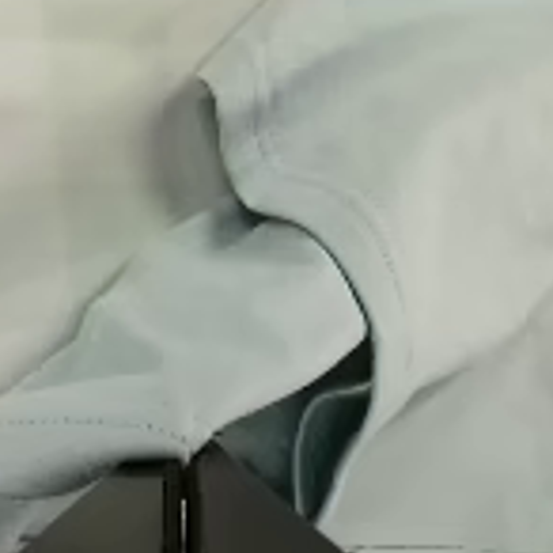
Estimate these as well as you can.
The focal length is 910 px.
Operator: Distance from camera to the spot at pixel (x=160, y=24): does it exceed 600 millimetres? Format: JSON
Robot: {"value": false}
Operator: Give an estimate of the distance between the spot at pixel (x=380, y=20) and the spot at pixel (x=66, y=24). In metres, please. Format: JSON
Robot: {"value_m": 0.111}
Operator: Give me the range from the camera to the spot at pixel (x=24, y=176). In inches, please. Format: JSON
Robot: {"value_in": 9.6}
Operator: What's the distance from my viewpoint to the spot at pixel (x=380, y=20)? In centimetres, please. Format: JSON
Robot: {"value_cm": 31.2}
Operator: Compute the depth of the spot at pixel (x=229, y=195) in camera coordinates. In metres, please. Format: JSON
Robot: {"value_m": 0.282}
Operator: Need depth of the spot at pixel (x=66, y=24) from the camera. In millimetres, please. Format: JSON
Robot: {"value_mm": 253}
